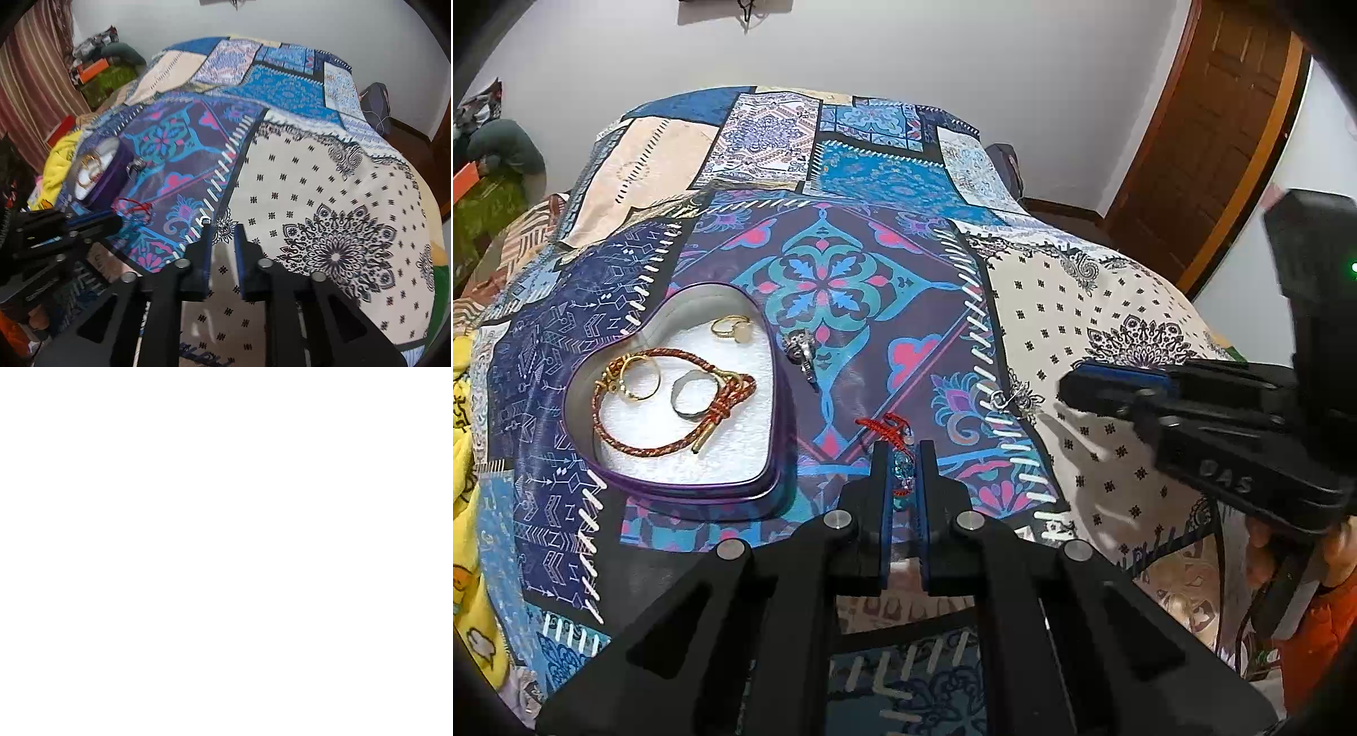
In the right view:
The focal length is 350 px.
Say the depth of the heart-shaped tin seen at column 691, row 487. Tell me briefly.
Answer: About 9.1cm from the camera.
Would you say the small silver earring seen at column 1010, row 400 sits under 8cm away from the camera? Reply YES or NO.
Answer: NO
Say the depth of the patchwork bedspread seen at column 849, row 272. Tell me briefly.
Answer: Its depth is about 19.1cm.
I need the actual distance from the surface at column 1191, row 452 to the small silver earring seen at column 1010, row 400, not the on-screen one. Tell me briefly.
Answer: 12.0cm
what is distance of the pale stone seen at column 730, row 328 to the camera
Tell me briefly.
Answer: Estimated at 13.5cm.
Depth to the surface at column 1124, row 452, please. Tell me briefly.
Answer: Approximately 16.8cm.
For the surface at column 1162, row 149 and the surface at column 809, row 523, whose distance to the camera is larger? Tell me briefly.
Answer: It would be the surface at column 1162, row 149.
